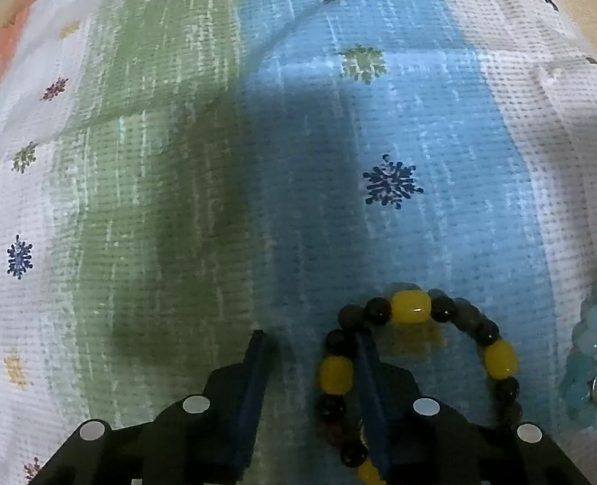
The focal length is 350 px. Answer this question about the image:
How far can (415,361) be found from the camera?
0.368 feet

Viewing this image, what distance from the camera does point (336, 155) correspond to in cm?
13.4

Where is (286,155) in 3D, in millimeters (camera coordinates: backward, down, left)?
(-137, -35, 5)

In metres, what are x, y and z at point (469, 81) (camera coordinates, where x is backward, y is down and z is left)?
(-0.134, -0.075, -0.078)

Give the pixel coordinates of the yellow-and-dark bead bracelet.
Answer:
(417,371)

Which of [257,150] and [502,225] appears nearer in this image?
[502,225]

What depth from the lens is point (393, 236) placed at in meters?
0.12

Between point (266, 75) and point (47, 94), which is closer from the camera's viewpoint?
point (266, 75)

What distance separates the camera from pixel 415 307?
0.11 m

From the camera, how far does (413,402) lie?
0.248 feet

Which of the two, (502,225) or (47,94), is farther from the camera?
(47,94)

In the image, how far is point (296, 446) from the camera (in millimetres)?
107

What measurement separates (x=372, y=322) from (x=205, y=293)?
61mm

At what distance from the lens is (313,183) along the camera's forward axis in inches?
5.22

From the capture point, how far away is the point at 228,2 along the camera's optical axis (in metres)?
0.17

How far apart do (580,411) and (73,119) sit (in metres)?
0.29

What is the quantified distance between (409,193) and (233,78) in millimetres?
96

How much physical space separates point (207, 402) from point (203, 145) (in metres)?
0.10
